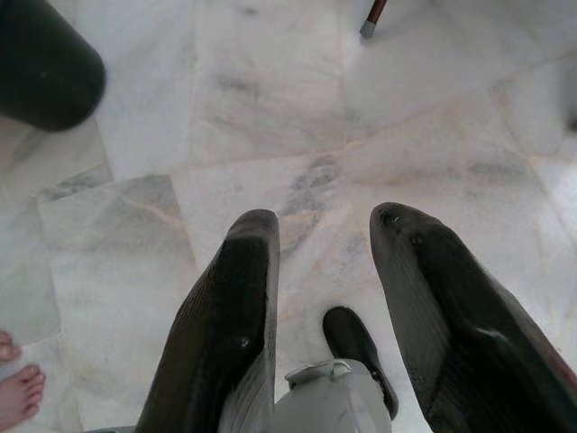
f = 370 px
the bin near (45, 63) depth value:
31 inches
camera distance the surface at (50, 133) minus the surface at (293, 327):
8 inches
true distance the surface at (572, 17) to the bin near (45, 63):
44 inches
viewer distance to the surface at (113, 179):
33 inches
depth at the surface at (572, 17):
29 inches
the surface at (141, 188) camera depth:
32 inches
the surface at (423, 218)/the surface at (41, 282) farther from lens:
The surface at (41, 282)
